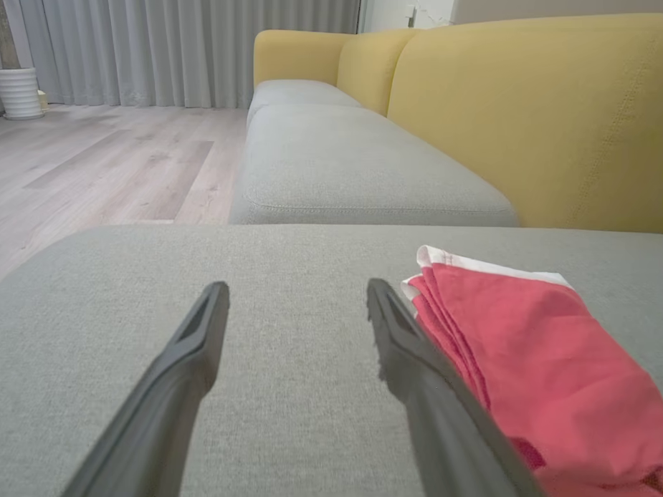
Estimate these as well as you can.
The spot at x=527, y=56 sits 79.5 centimeters from the camera.
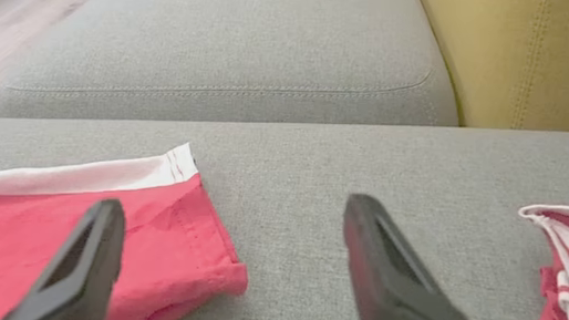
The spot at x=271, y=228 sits 31.3 centimeters from the camera.
